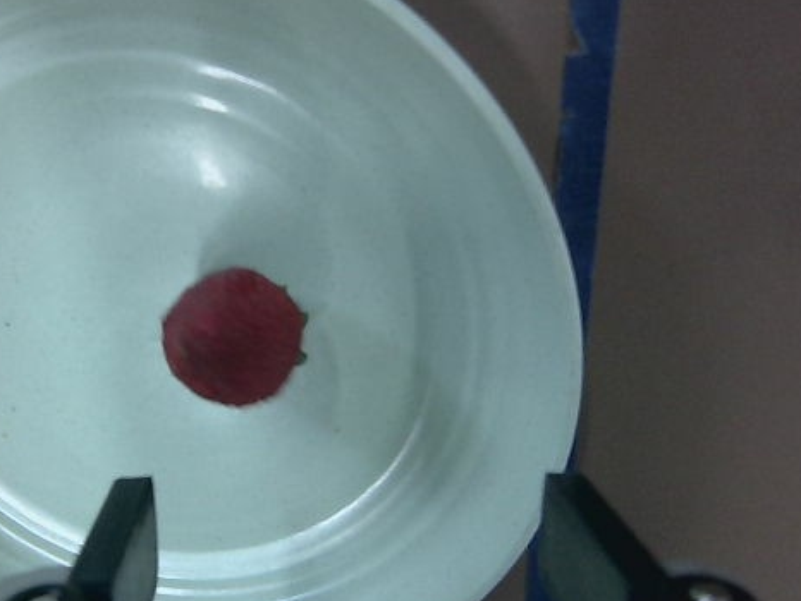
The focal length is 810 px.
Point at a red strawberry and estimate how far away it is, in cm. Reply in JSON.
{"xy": [232, 332], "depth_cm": 18.1}
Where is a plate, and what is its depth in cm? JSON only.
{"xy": [33, 121], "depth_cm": 17.9}
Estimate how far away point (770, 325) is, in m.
0.18
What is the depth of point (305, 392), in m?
0.20
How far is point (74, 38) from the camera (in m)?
0.17
